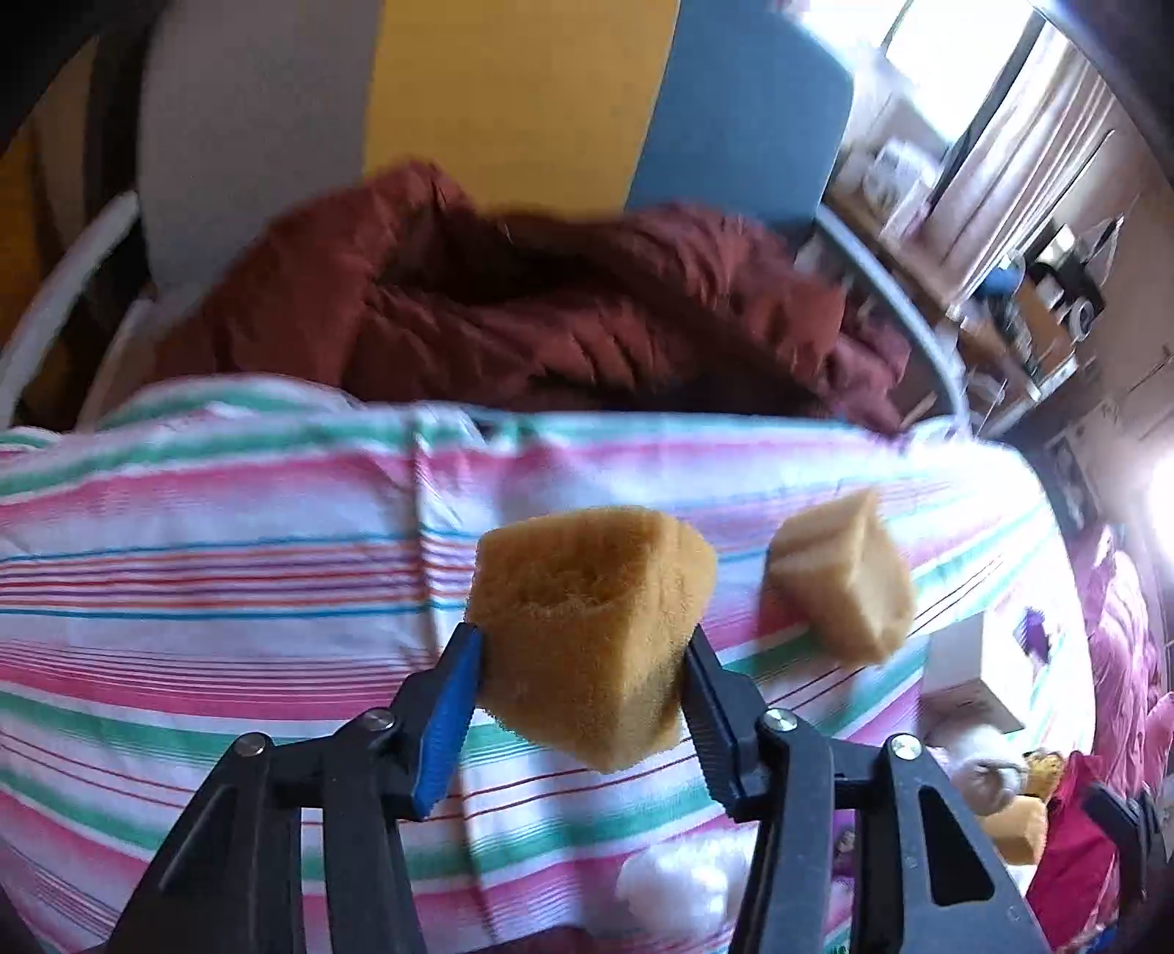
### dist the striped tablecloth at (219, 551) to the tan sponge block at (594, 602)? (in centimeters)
16.1cm

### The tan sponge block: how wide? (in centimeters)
5.6cm

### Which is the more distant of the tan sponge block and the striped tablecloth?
the striped tablecloth

